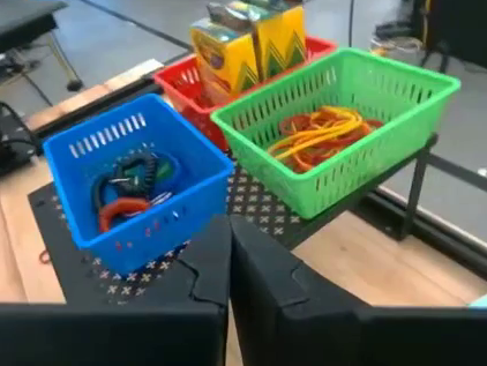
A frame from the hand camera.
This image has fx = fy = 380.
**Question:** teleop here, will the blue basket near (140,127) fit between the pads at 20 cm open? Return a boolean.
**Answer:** True

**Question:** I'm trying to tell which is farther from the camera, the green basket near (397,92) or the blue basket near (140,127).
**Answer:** The blue basket.

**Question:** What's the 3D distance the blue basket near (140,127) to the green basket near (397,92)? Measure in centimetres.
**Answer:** 23.0 cm.

